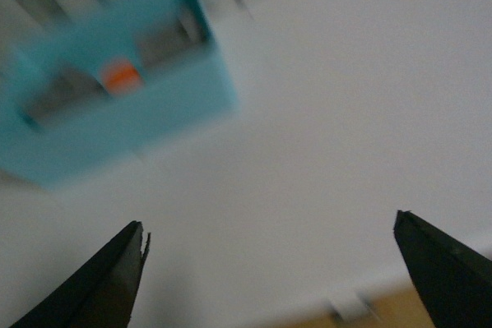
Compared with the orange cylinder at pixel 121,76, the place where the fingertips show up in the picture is lower.
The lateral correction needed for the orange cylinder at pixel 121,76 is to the left.
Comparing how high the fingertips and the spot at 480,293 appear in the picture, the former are higher.
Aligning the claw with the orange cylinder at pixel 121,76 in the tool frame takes 0.14 m to the left and 0.05 m down.
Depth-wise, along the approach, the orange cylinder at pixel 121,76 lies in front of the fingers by 0.32 m.
